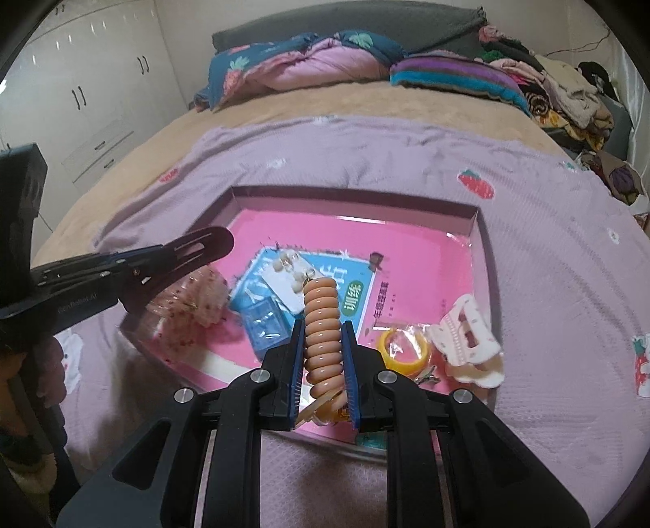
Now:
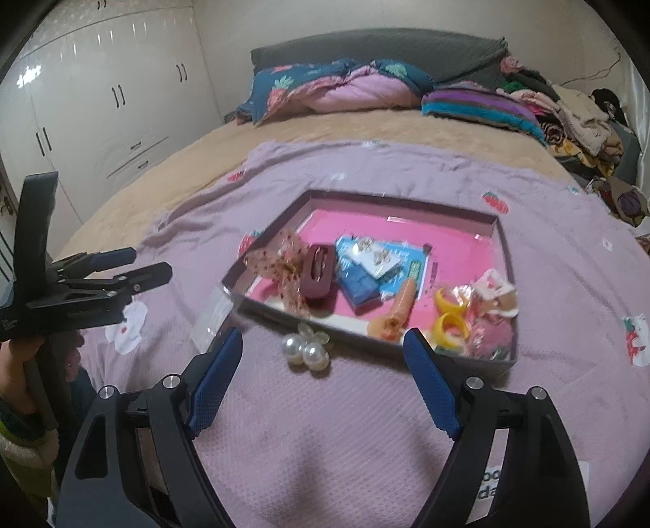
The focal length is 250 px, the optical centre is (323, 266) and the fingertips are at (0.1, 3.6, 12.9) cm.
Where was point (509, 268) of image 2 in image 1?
[493, 287]
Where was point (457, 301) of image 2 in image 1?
[413, 351]
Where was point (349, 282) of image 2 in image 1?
[251, 327]
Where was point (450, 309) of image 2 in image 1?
[400, 367]
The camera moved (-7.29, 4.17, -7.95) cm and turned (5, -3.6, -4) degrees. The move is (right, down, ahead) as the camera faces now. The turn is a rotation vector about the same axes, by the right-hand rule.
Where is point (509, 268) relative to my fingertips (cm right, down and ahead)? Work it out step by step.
Same point in image 1: (493, 287)
Lens distortion: too large to triangulate
Depth ≈ 22.5 cm
Right of the camera ≈ 21.1 cm
Down from the camera ≈ 0.2 cm
From the fingertips = (right, down, depth) − fingertips = (21.1, 0.2, 22.5) − (0.1, 3.6, 12.9) = (21.0, -3.4, 9.6) cm
Between the fingers? no
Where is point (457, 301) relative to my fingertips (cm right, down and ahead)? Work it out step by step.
Same point in image 1: (413, 351)
Lens distortion: significant, but it mostly cancels in the depth
Without the rotation = (413, 351) rotated by (-5, 3.6, 4) degrees = (427, 386)
Shift in y = 386 − 301 = 85 px
Pixels from centre = 386 − 266 = 120 px
Depth = (focal length × move down − pixels from centre × move ahead) / shift = (250 × 4.17 − 120 × (-7.95)) / 85 = (1042.5 − (-954)) / 85 = 1996.5 / 85 = 23.5 cm
Right of the camera ≈ 14.3 cm
Down from the camera ≈ 3.7 cm
From the fingertips = (right, down, depth) − fingertips = (14.3, 3.7, 23.5) − (0.1, 3.6, 12.9) = (14.2, 0.1, 10.6) cm
Between the fingers? no
